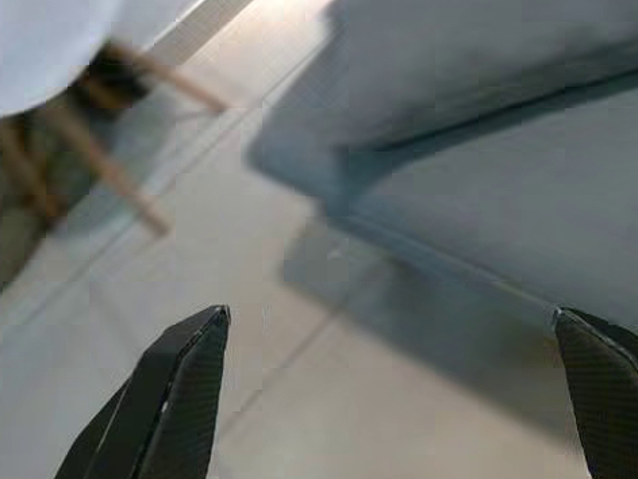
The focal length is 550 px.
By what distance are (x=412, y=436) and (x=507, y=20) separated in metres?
0.603

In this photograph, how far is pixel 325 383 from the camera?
920mm

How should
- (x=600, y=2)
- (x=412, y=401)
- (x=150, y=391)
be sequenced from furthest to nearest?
(x=412, y=401), (x=600, y=2), (x=150, y=391)

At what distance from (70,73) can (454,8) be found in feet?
2.279

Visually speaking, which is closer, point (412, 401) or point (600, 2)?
point (600, 2)

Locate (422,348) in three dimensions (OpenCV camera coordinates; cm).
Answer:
(16.8, 17.7, 88.6)

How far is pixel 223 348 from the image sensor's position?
4.37 inches

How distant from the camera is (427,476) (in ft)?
2.599

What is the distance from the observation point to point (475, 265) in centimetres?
52.2

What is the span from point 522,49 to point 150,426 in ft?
1.577

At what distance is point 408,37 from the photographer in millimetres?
512

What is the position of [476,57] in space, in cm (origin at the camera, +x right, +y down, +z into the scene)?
(13.8, -15.9, 48.1)

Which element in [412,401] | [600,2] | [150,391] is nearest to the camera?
[150,391]

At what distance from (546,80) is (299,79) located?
1.117 ft

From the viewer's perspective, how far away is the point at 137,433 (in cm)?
7.3

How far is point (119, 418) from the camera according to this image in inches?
2.99

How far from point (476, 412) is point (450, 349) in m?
0.104

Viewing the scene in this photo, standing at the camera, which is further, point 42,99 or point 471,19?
point 42,99

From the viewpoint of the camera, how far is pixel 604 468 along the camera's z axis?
3.43 inches

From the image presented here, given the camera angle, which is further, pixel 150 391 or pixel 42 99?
pixel 42 99

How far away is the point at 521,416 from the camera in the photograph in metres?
0.786

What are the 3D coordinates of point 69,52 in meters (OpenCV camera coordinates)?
(-0.416, -0.312, 0.949)

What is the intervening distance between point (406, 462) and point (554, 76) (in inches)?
22.93
